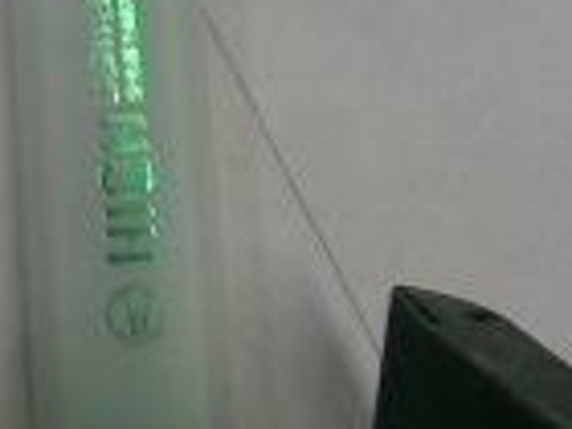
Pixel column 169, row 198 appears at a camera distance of 11 centimeters.
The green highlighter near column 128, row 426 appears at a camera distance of 10 centimeters.
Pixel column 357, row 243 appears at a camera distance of 13 centimeters.
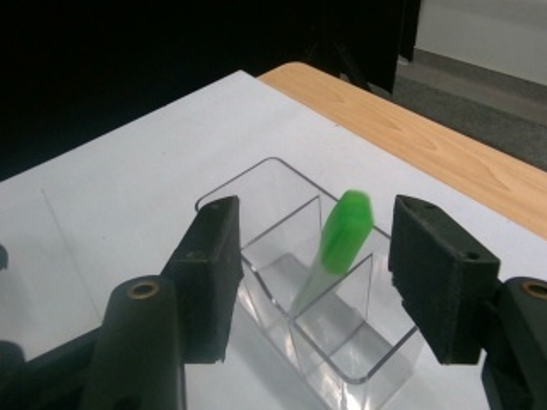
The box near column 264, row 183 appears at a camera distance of 23 centimeters.
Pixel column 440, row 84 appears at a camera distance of 163 centimeters.
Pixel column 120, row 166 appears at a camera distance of 41 centimeters.
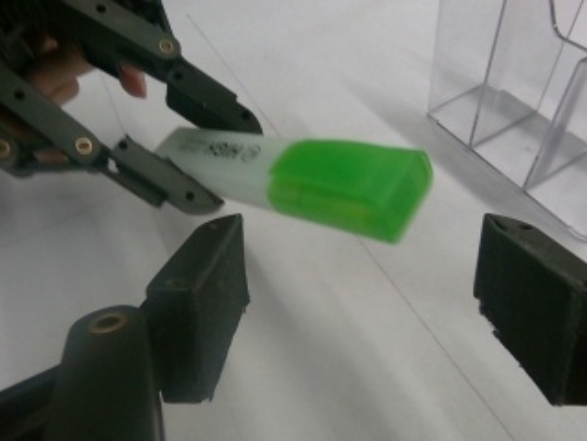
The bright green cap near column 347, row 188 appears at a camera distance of 10 centimeters.
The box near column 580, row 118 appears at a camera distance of 15 centimeters.
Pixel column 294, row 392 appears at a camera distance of 17 centimeters.
